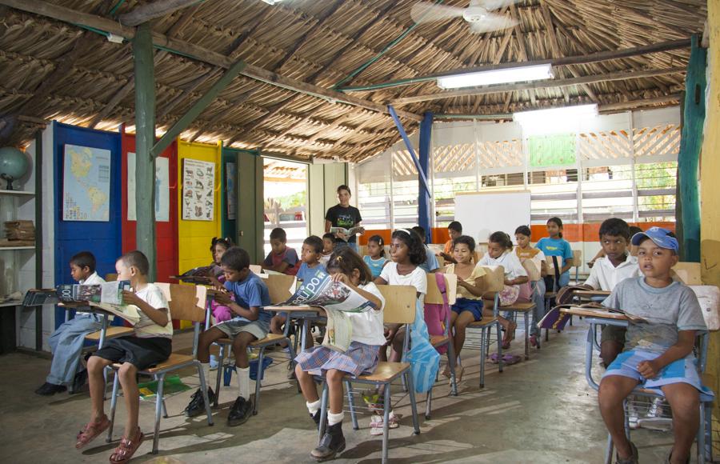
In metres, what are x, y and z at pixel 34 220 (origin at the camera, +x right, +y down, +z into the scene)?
(-3.56, -0.13, 6.29)

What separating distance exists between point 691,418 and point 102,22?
5427mm

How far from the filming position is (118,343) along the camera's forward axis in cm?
353

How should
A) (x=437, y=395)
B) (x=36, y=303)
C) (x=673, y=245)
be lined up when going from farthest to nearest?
(x=437, y=395)
(x=36, y=303)
(x=673, y=245)

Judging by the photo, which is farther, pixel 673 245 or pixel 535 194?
pixel 535 194

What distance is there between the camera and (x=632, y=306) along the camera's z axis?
119 inches

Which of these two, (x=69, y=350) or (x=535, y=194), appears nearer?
(x=69, y=350)

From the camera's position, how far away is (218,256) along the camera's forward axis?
5.93 meters

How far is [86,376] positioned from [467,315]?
329cm

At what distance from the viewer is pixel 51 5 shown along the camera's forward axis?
4.90m

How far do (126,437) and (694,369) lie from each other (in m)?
3.08

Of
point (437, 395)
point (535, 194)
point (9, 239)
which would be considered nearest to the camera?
point (437, 395)

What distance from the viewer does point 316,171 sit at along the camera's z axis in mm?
10719

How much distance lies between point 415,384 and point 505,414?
735mm

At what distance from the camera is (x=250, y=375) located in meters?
4.83

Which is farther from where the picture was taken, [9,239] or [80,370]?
[9,239]

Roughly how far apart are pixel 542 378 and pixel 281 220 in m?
10.00

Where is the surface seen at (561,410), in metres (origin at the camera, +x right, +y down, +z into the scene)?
(1.41, 1.26, 4.04)

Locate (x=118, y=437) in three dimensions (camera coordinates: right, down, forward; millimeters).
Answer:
(-1566, 1333, 3729)

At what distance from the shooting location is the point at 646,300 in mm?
2986

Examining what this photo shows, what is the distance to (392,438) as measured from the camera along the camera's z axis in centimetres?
358

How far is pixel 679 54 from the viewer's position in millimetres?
8062

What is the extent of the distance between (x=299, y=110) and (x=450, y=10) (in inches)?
143
